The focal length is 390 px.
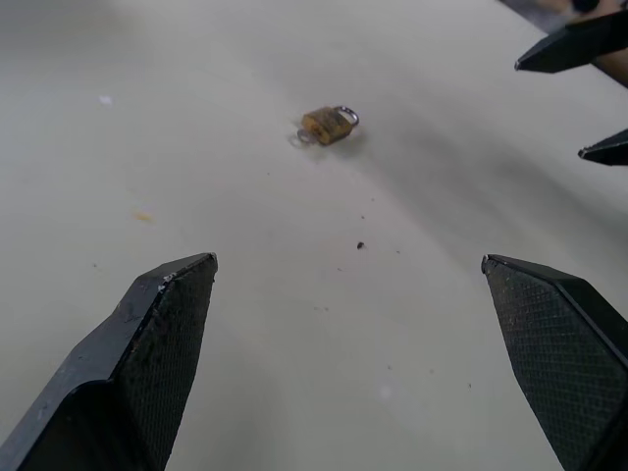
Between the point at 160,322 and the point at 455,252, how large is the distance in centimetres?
17.8

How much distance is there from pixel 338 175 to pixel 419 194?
53 millimetres

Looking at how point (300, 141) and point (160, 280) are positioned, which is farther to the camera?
point (300, 141)

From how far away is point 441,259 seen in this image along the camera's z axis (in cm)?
20.3

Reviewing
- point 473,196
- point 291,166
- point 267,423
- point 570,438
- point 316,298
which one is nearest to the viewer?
point 570,438

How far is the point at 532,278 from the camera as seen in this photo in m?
0.08

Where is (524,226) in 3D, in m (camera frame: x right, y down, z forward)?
(0.140, -0.008, 0.254)

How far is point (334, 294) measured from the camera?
0.16m

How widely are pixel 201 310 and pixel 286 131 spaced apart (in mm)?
153

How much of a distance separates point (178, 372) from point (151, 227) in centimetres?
8.8

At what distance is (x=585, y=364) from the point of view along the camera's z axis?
0.213ft

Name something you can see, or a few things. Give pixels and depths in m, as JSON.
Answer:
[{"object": "padlock", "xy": [329, 124], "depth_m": 0.234}]

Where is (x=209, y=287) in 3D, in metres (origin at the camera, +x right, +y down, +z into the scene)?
(-0.026, 0.012, 0.097)

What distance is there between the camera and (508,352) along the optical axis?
3.46 inches

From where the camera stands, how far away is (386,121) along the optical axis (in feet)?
0.88

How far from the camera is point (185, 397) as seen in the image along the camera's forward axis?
0.08m

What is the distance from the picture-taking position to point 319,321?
0.493 ft

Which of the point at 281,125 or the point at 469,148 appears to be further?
the point at 469,148
